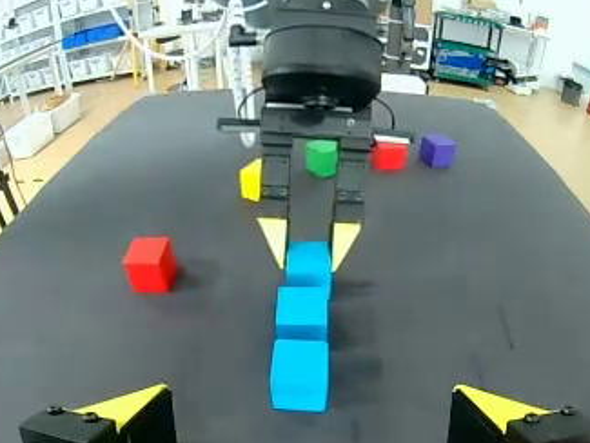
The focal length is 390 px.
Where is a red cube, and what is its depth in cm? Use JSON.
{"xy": [151, 260], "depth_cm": 25.4}
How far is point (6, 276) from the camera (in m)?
0.27
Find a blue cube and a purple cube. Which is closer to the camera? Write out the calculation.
Blue cube: at (300, 369), depth ≈ 19.5 cm
Purple cube: at (436, 147), depth ≈ 41.6 cm
Compare the depths: 19.5 < 41.6
Answer: blue cube
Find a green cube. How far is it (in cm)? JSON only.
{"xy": [320, 151], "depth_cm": 39.0}
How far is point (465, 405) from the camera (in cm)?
9.3
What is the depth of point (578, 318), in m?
0.26
